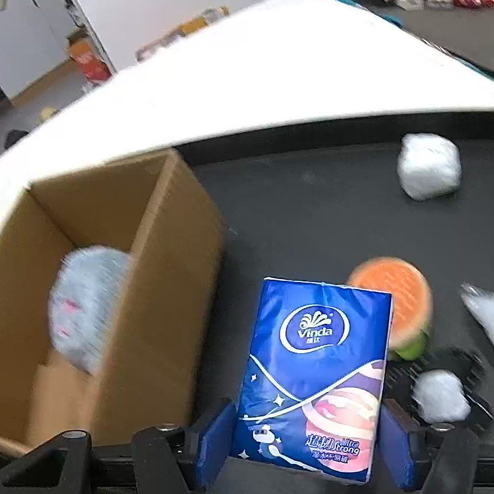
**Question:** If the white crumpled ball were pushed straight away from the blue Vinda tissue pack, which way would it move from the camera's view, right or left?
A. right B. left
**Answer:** A.

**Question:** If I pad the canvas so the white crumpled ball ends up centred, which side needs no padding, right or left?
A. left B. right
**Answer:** A.

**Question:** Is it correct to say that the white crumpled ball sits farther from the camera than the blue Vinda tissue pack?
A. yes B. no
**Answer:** A.

